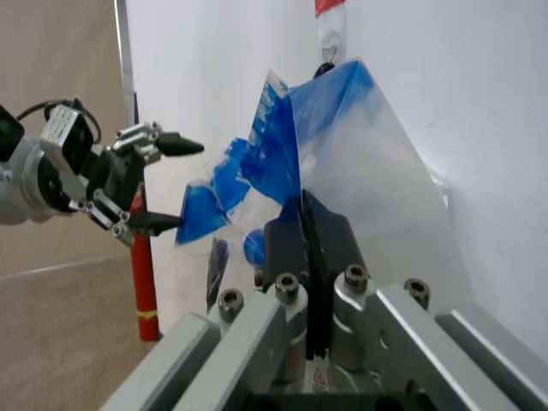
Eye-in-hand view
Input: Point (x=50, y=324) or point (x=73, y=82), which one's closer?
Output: point (x=50, y=324)
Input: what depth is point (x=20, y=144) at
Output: 34.0 centimetres
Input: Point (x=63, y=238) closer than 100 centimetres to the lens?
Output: no
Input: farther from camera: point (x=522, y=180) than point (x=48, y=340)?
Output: no
